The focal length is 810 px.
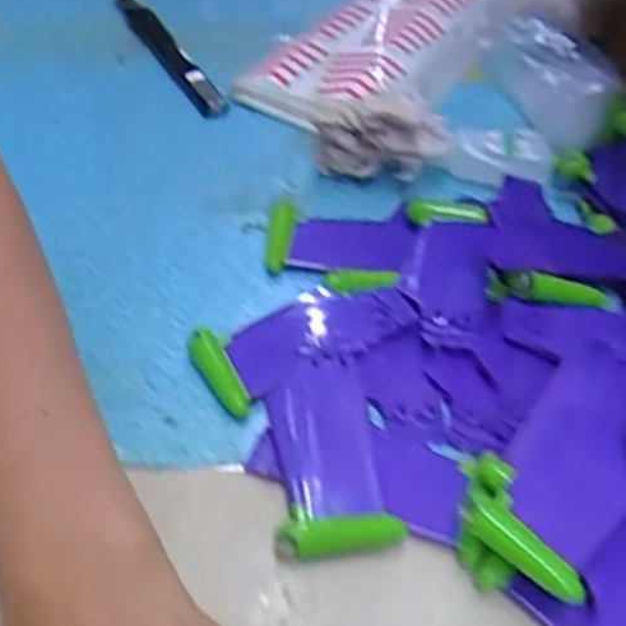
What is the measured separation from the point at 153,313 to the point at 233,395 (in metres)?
0.060

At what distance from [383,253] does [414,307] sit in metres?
0.048

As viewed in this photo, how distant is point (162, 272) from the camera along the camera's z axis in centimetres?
36.1

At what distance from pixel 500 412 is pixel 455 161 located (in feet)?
0.515

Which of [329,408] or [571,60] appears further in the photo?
[571,60]

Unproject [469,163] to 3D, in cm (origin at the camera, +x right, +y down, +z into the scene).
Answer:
(8.0, -7.6, 41.4)

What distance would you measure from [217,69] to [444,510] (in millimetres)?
304

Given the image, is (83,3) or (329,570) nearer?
(329,570)

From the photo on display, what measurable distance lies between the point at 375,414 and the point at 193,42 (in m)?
0.294

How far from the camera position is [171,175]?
0.415 metres

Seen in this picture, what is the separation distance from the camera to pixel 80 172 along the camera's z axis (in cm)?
41.2

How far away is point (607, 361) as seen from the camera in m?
0.311

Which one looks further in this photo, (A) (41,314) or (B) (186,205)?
(B) (186,205)

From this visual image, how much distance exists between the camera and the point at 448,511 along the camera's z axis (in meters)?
0.282

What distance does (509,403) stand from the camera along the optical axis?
1.021ft

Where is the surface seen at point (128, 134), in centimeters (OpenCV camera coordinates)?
(-10.0, -9.6, 43.3)

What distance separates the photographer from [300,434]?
299 millimetres

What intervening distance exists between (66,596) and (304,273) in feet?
0.619

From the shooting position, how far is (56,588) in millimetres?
219

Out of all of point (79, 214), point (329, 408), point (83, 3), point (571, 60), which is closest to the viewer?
point (329, 408)

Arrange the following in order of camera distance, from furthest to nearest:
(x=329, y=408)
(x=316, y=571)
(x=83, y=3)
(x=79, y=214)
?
(x=83, y=3)
(x=79, y=214)
(x=329, y=408)
(x=316, y=571)

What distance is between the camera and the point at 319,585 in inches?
10.50

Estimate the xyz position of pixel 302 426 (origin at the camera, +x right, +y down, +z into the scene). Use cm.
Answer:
(-0.4, 4.2, 30.0)
